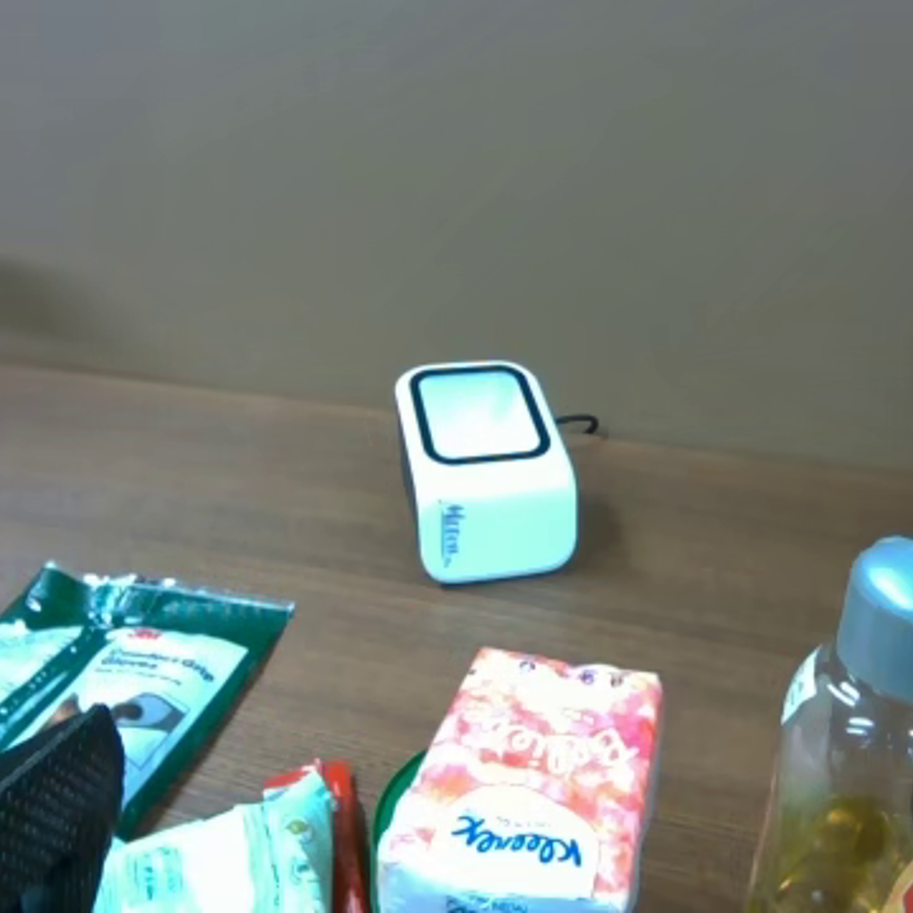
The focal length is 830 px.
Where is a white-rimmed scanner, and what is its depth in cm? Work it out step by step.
Pixel: (490, 483)
Edges: (405, 479), (569, 459)
Apparent size = √((569 − 405)² + (479 − 459)²) = 165 px
True size ≈ 9.1 cm
Distance = focal length × true size / apparent size = 830 × 9.1 / 165 = 45.8 cm
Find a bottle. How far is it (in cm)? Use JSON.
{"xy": [840, 863], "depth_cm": 19.2}
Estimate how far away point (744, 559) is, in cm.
48.6
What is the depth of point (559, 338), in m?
0.621
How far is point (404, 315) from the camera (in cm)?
64.5
